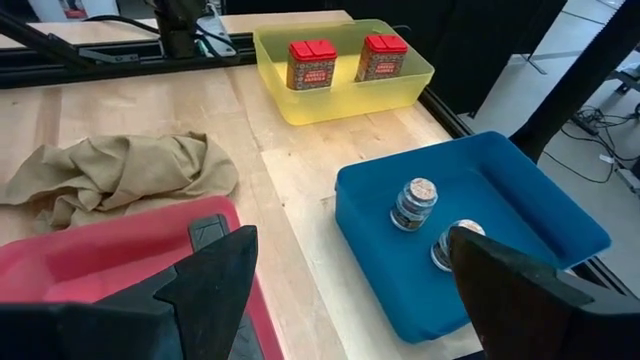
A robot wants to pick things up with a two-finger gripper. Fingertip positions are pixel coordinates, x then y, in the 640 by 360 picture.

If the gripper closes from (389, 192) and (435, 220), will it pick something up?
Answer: Yes

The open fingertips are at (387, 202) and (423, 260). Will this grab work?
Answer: No

